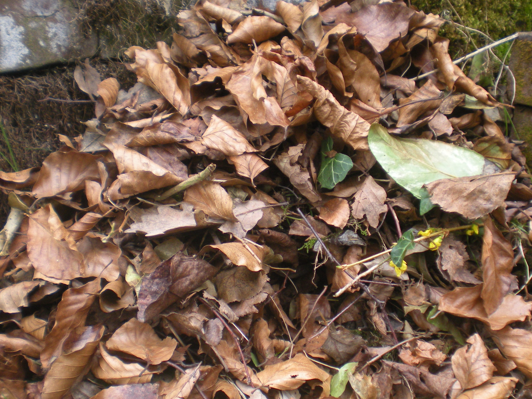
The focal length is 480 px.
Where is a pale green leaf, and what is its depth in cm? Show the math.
Pixel: (421, 159)
Edges: (371, 150), (482, 170)
Size in pixels = √((482 − 371)² + (170 − 150)²) = 113 px
Actual size ≈ 12.2 cm
Depth = focal length × actual size ÷ size in pixels = 480 × 12.2 ÷ 113 = 51.8 cm
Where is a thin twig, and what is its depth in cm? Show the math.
Pixel: (472, 53)
Edges: (413, 79), (517, 34)
Size in pixels = √((517 − 413)² + (79 − 34)²) = 113 px
Actual size ≈ 14.3 cm
Depth = focal length × actual size ÷ size in pixels = 480 × 14.3 ÷ 113 = 60.7 cm
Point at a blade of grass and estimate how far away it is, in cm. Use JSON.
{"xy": [6, 140], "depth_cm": 60.2}
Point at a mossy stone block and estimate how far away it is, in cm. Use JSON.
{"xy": [20, 31], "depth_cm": 58.4}
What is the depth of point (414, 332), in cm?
50.3
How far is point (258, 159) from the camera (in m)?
0.51
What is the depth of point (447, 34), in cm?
63.9
